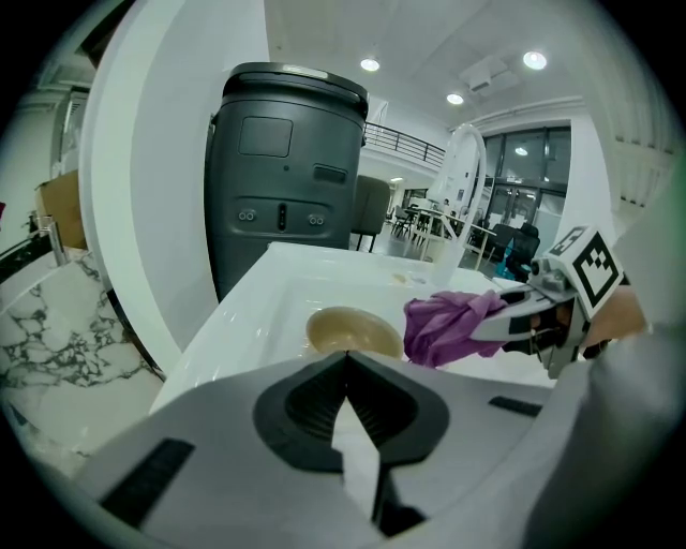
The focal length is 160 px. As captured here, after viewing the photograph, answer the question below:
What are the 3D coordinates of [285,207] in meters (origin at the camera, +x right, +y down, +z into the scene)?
(-0.183, -0.207, 0.479)

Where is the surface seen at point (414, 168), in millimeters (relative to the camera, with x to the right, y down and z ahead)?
(2326, -3382, 4493)

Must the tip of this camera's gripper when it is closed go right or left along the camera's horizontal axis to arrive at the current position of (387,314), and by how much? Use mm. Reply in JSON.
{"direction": "right", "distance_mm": 70}

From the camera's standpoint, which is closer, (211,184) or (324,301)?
(324,301)

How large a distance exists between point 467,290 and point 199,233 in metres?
0.767

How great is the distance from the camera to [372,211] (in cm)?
112.0

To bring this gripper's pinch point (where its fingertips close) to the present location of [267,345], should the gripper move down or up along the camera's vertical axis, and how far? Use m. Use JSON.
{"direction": "down", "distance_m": 0.029}

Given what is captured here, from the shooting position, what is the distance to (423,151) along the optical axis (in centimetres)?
431.9

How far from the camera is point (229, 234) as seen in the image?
0.455 meters

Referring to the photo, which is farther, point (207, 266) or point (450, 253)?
point (207, 266)

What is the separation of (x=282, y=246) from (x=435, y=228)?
220.9 centimetres

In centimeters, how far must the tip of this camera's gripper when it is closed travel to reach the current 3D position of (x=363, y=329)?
9.7

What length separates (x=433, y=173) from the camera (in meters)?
4.617

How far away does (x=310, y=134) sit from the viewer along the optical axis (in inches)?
15.81

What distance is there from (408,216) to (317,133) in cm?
341.1

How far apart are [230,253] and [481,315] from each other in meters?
0.635

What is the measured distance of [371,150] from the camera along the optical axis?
405.1 centimetres

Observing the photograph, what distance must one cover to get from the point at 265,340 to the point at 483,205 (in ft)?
19.195

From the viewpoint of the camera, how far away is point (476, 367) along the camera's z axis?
18.1 centimetres

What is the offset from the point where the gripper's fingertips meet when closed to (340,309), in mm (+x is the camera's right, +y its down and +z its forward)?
(-11, -5, 97)

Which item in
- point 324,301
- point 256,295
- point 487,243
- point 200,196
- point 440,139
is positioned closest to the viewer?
point 256,295

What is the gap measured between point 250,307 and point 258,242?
1.219 ft

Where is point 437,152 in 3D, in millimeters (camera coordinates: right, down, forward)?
(3288, -4152, 4360)

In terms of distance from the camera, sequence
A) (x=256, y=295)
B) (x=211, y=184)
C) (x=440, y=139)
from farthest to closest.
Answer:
(x=440, y=139), (x=211, y=184), (x=256, y=295)

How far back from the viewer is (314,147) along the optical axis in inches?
16.75

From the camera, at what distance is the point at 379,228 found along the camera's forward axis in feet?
4.002
